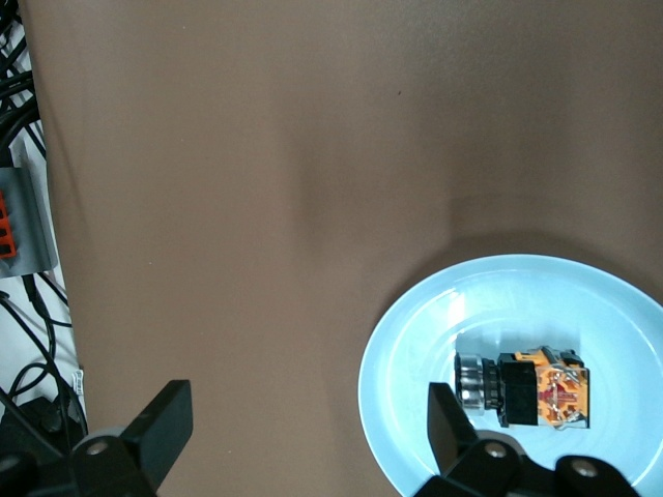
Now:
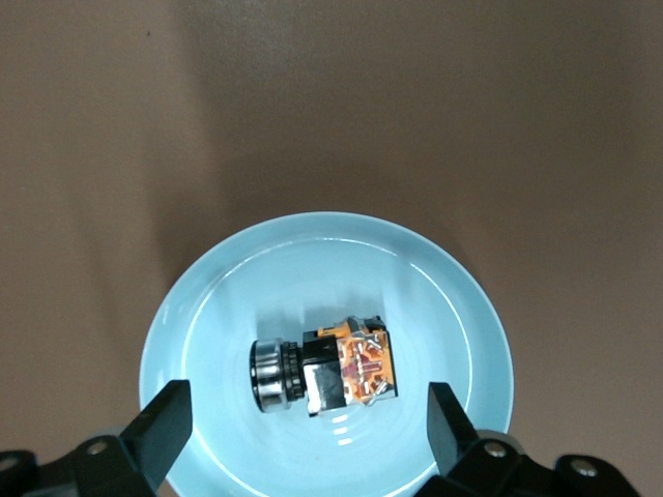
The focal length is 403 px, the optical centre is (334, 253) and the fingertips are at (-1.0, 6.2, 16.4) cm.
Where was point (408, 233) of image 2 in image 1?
[612, 278]
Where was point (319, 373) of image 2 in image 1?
[516, 392]
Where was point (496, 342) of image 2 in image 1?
out of view
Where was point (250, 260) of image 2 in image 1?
[459, 286]
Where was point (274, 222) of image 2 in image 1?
[483, 259]
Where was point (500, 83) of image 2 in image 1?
out of view
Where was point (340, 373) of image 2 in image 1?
[536, 396]
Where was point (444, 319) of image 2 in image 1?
[644, 364]
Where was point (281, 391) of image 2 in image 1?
[480, 400]
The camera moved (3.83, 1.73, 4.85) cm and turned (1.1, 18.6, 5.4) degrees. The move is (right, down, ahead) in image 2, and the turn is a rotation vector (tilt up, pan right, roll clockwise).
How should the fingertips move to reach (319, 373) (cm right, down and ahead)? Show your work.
In image 1: (516, 392)
Lens distortion: small
With the camera's turn undone = (516, 392) rotated by (-1.1, -18.6, -5.4) degrees = (386, 378)
Disparity in x = 386 - 319 = 67 px
Pixels from centre = 386 - 334 = 52 px
Depth = (focal length × move right - pixels from centre × move ahead) / disparity = (403 × 3.83 - 52 × 4.85) / 67 = (1543.49 - 252.2) / 67 = 1291.29 / 67 = 19.3 cm
Right of the camera = (x - centre x) × depth / focal length = (319 - 334) × 19.3 / 403 = -0.7 cm
Down from the camera = (y - centre y) × depth / focal length = (373 - 253) × 19.3 / 403 = 5.7 cm
From the fingertips = (right, down, depth) - fingertips = (-0.7, 5.7, 19.3) - (-1.0, 6.2, 16.4) = (0.3, -0.5, 2.9) cm
Between the fingers? no
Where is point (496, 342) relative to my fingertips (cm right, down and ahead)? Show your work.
In image 1: out of view, so can't triangulate
Estimated depth ≈ 19.8 cm
Right of the camera = (x - centre x) × depth / focal length = (496 - 334) × 19.8 / 403 = 8.0 cm
Down from the camera = (y - centre y) × depth / focal length = (342 - 253) × 19.8 / 403 = 4.4 cm
From the fingertips = (right, down, depth) - fingertips = (8.0, 4.4, 19.8) - (-1.0, 6.2, 16.4) = (9.0, -1.8, 3.4) cm
Between the fingers? no
